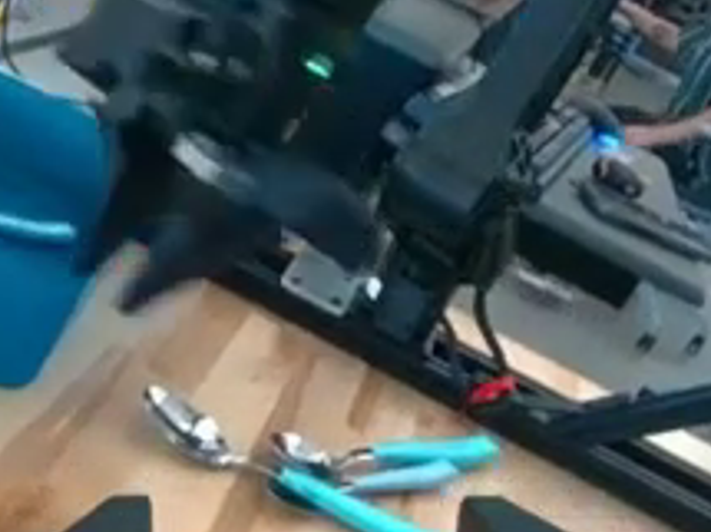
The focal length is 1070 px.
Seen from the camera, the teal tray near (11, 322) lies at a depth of 0.51 meters.
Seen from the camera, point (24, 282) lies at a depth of 0.50 meters.
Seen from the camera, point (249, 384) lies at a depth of 0.65 meters.
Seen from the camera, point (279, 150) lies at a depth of 0.46 meters.
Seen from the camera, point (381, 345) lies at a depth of 0.75 meters.
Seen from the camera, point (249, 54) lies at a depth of 0.44 meters.
